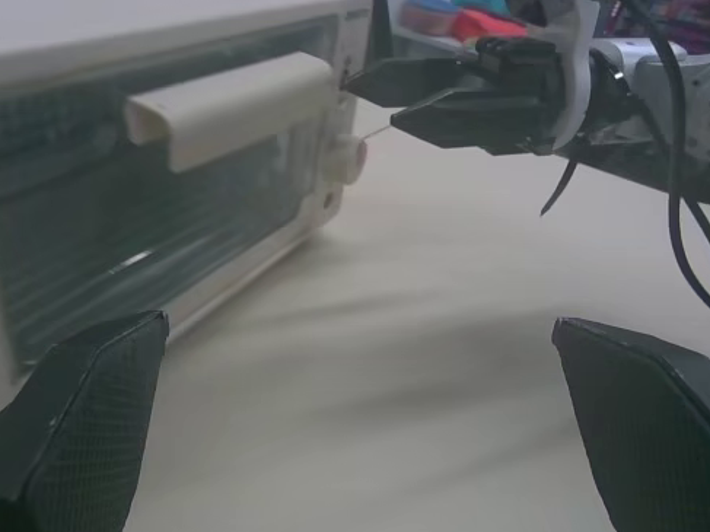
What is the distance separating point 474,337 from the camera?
1.220 ft

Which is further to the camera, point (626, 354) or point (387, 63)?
point (387, 63)

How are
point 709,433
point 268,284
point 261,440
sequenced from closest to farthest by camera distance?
point 709,433
point 261,440
point 268,284

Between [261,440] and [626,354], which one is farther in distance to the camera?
[261,440]

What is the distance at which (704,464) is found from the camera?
0.213 feet

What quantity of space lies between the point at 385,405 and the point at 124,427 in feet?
0.802

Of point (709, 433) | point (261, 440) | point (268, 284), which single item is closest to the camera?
point (709, 433)

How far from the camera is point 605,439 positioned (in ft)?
0.278

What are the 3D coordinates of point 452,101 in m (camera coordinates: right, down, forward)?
(0.050, -0.085, 0.305)

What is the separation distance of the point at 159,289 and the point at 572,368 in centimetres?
23.3

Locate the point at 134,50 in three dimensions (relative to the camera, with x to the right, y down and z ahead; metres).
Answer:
(-0.079, -0.077, 0.205)

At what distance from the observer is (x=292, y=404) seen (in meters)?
0.300

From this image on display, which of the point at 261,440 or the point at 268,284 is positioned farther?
the point at 268,284

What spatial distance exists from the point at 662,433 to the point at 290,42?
0.262 m

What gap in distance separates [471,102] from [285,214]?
5.23 inches

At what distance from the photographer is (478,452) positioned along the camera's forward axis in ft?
0.956

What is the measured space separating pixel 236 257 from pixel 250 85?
0.397ft

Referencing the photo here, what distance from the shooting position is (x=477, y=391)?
0.331 meters

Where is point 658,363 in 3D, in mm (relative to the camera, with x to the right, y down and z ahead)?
(39, 13, 75)

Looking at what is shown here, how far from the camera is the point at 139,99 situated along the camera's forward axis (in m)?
0.209

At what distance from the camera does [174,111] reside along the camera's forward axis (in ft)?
0.677

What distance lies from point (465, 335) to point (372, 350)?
0.216ft

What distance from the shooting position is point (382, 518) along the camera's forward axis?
25.1 centimetres
